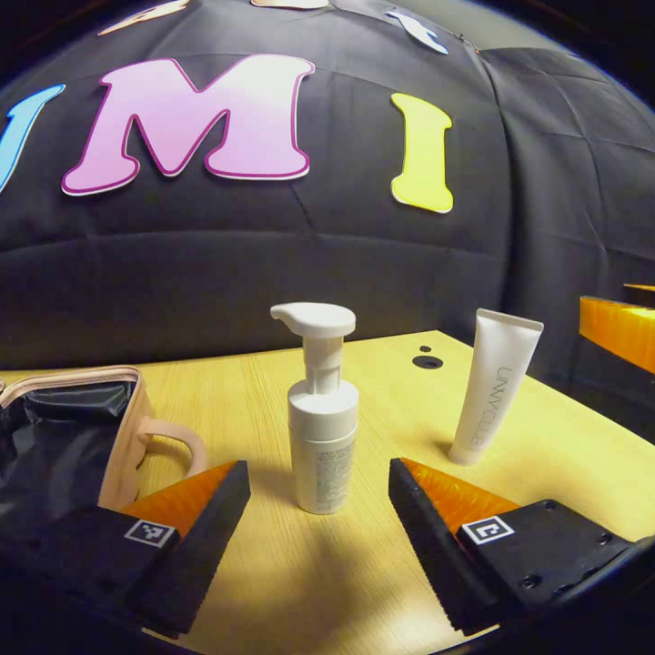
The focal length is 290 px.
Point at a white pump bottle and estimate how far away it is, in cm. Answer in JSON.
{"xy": [323, 397], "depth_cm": 15.1}
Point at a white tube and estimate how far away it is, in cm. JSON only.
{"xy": [505, 333], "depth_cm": 19.7}
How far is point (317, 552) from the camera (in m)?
0.161
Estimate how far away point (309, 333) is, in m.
0.133
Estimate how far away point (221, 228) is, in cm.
37.7
